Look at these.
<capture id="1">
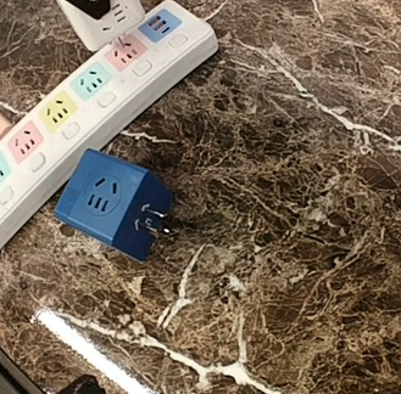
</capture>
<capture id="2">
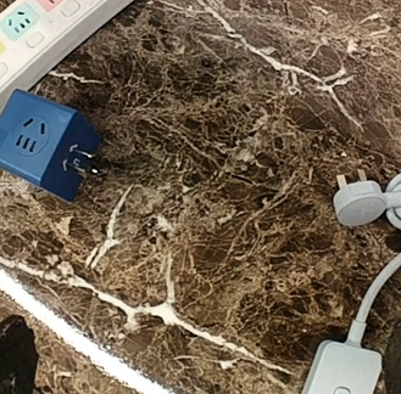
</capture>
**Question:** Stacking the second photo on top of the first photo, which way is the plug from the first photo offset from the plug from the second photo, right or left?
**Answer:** right

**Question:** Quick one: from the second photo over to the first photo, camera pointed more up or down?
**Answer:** up

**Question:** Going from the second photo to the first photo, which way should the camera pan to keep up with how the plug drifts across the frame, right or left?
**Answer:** right

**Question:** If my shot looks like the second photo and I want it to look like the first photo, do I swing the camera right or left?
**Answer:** left

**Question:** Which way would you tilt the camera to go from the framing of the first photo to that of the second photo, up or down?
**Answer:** down

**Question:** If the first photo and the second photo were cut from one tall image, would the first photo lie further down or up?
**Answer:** up

